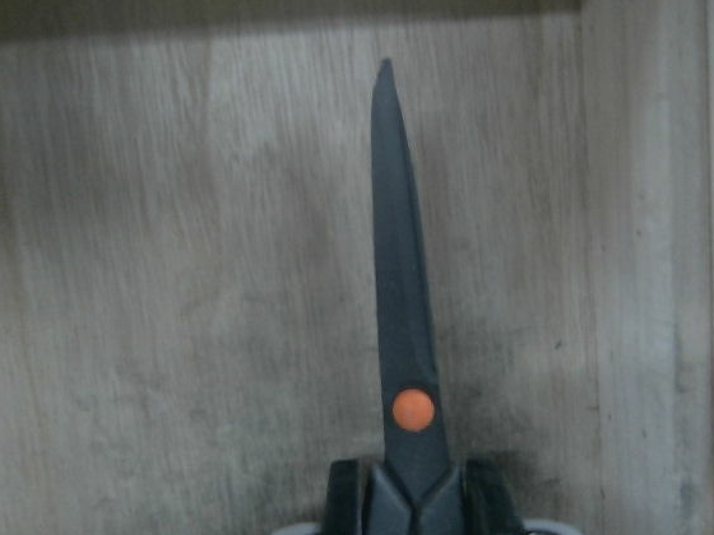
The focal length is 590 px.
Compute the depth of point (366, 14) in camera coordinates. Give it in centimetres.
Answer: 15.4 centimetres.
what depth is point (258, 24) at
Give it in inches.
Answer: 6.0 inches.
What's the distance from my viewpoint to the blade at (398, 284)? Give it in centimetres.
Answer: 14.2 centimetres.
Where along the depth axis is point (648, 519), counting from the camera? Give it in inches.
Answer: 6.0 inches.
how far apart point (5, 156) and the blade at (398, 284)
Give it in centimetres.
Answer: 10.3 centimetres.
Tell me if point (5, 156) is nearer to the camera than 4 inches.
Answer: No.
